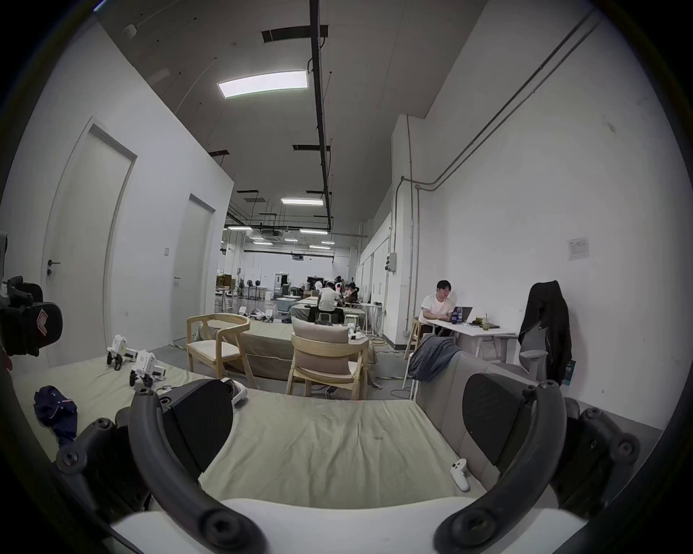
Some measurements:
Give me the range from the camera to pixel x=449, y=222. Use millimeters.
Around 3126 mm
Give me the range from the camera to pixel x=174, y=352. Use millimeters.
Around 1965 mm
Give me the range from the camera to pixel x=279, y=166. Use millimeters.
Around 6473 mm
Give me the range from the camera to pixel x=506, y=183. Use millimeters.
Around 1710 mm
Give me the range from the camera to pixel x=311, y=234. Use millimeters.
Around 7877 mm
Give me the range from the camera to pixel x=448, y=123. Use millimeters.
Around 2827 mm
